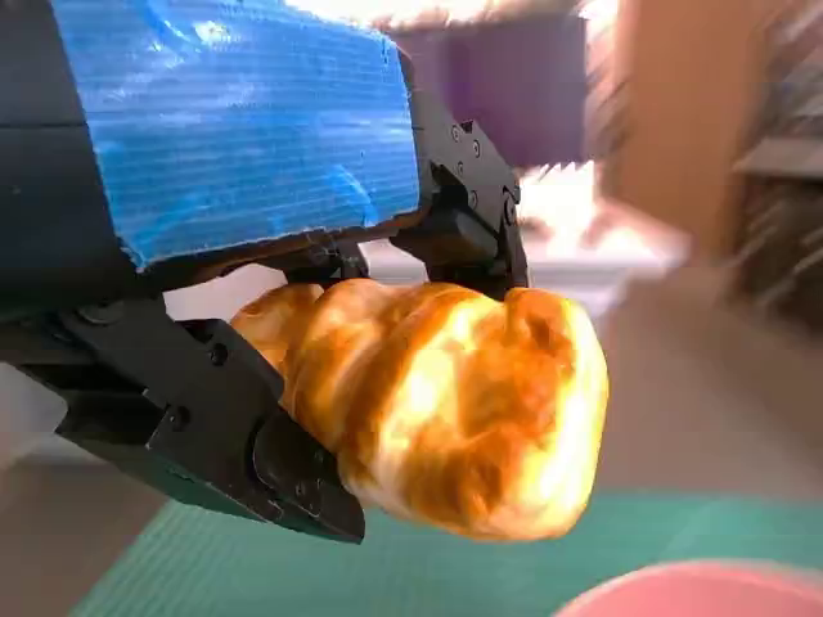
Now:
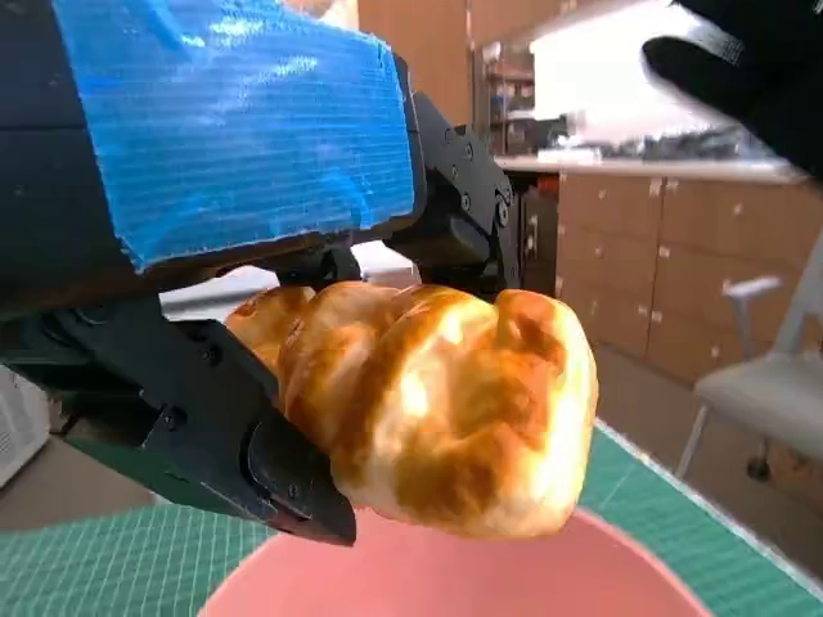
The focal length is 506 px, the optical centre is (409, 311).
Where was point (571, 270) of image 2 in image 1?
out of view
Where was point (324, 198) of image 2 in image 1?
moved
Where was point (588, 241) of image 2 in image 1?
out of view
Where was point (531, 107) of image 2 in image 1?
out of view
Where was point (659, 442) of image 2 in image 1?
out of view
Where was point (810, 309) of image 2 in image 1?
out of view
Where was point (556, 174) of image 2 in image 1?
out of view
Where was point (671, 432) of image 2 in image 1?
out of view
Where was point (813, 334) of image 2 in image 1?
out of view
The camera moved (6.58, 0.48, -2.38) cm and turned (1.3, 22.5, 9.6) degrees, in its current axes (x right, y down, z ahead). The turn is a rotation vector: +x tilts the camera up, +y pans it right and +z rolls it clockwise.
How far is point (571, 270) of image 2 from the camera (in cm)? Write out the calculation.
In image 1: out of view, so can't triangulate
Depth ≈ 243.9 cm
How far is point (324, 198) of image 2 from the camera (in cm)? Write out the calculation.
In image 1: it moved, so can't triangulate
Depth ≈ 7.3 cm
